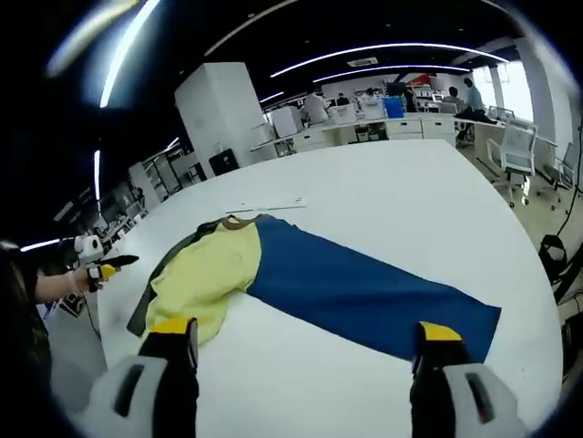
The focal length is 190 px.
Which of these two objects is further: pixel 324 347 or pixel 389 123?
pixel 389 123

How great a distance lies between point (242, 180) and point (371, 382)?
928 mm

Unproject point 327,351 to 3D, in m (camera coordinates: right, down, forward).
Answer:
(0.024, 0.115, 0.161)

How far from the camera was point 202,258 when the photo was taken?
0.362 meters

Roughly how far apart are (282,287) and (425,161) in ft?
1.785

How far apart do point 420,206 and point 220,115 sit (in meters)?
2.996

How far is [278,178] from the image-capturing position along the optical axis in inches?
27.36

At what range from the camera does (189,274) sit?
30.8 centimetres

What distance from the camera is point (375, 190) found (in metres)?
0.399

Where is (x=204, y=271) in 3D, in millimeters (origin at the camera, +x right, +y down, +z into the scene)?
(-178, 69, 311)

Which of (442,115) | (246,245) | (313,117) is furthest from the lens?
(313,117)

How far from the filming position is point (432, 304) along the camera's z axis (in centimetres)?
15.8

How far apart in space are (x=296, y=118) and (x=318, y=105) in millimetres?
1914

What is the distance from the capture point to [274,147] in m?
3.221

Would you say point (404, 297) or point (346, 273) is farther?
point (346, 273)

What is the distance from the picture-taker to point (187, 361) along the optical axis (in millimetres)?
57

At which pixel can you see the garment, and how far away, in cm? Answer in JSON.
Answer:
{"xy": [301, 278], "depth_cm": 24.8}

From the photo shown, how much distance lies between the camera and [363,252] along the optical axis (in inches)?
10.25
